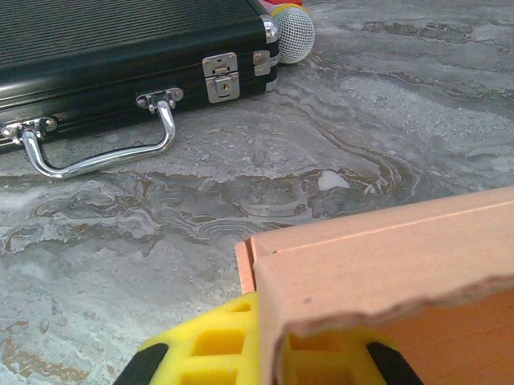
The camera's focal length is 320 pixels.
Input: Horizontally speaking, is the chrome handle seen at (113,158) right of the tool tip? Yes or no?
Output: No
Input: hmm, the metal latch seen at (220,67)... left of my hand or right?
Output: Left
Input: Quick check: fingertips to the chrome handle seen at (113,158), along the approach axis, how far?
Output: Approx. 15 centimeters
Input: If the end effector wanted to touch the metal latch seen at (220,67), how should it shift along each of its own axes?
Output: 3 centimeters to the left; 5 centimeters up; 19 centimeters forward
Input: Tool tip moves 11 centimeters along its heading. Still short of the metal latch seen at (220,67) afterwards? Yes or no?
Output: Yes
